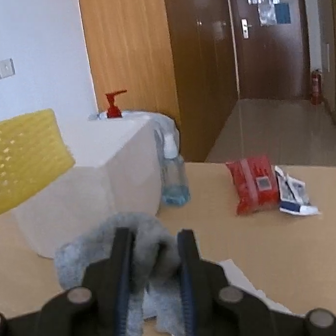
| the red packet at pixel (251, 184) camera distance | 0.476 m. |
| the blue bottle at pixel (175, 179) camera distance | 0.507 m. |
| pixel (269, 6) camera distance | 3.358 m. |
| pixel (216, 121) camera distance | 2.759 m. |
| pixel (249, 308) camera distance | 0.068 m. |
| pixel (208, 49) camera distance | 2.474 m. |
